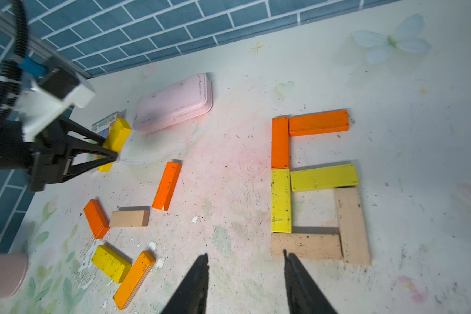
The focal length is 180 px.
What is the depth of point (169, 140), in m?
0.42
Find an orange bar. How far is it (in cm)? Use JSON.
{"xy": [332, 122], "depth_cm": 29.1}
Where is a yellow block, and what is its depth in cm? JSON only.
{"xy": [281, 194], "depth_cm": 27.9}
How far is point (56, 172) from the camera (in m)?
0.24
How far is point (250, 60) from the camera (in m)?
0.42
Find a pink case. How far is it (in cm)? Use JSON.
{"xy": [184, 100], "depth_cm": 39.9}
